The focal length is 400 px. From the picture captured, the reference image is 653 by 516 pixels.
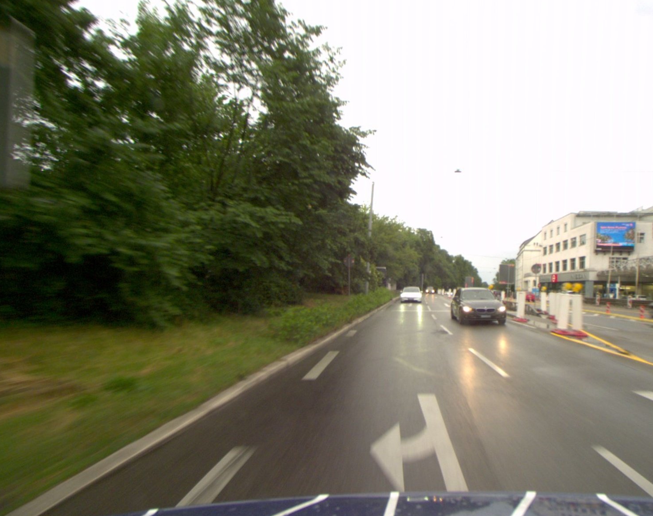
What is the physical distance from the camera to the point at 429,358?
27.9 feet

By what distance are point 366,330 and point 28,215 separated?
1009cm

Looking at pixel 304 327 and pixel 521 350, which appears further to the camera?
pixel 304 327

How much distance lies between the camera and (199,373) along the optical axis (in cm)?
670

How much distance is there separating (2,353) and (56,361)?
3.38 ft

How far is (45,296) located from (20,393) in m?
3.62

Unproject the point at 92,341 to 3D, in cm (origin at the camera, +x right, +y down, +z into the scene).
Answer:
(-440, 167, 863)

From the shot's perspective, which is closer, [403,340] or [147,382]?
[147,382]

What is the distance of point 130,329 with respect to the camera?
9.65 metres

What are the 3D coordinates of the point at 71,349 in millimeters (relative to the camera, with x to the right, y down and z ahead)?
(-4285, 1632, 7752)

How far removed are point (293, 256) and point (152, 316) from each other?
652cm

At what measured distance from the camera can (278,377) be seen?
7.63m

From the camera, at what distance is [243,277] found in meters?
14.4

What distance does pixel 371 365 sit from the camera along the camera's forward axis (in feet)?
27.8

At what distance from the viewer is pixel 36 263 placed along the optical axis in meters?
8.14

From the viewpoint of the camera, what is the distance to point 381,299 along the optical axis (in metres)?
27.8

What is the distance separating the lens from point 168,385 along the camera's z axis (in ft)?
20.2

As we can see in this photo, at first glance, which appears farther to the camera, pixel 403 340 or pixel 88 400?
pixel 403 340

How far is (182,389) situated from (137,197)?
467cm

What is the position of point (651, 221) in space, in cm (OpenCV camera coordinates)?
(5279, -611, 5802)

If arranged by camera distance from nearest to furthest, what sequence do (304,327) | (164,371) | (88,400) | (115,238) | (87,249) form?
(88,400), (164,371), (87,249), (115,238), (304,327)

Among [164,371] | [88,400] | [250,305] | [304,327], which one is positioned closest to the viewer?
[88,400]

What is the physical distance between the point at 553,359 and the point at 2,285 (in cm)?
1158
